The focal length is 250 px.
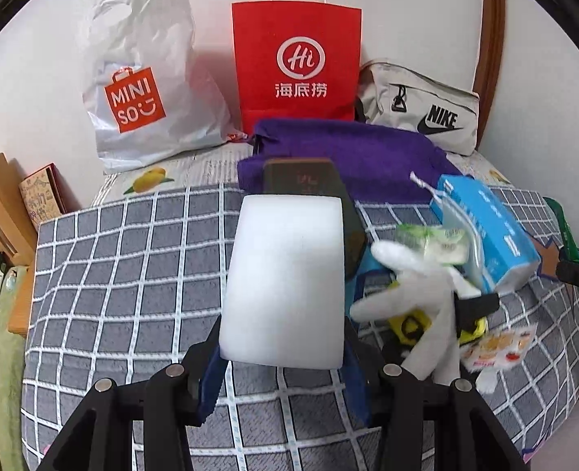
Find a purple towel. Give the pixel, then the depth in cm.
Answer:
(368, 159), 39.7 cm

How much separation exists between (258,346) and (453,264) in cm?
20.0

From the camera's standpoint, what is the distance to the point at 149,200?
28.1 centimetres

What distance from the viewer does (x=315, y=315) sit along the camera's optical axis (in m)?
0.092

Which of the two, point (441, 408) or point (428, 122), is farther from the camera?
point (428, 122)

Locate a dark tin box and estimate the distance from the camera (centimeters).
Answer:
(307, 177), 23.6 centimeters

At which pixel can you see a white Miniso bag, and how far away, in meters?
(144, 93), 0.279 meters

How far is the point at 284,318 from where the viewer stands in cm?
9.2

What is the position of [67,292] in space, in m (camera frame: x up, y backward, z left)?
(-0.058, -0.195, 0.251)

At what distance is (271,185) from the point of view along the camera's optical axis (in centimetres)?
22.8

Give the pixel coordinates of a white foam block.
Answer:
(287, 277)

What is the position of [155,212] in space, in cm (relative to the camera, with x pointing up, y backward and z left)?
(3.1, -27.3, 16.3)

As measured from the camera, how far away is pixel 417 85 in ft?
1.362

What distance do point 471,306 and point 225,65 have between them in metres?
0.585

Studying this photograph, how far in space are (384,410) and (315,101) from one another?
0.487 meters

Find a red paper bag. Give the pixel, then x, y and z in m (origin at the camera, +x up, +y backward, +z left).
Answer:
(297, 61), at (0.314, -0.371, -0.017)

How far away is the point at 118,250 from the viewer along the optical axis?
0.793ft

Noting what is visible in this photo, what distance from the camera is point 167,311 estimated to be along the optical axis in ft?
0.648

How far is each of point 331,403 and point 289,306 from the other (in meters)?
0.109

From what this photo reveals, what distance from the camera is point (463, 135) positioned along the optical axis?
459 mm

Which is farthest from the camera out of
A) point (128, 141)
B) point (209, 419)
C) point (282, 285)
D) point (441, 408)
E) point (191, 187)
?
point (128, 141)

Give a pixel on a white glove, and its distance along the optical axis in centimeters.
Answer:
(421,297), 14.7 centimeters

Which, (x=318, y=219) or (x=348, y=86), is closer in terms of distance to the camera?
(x=318, y=219)
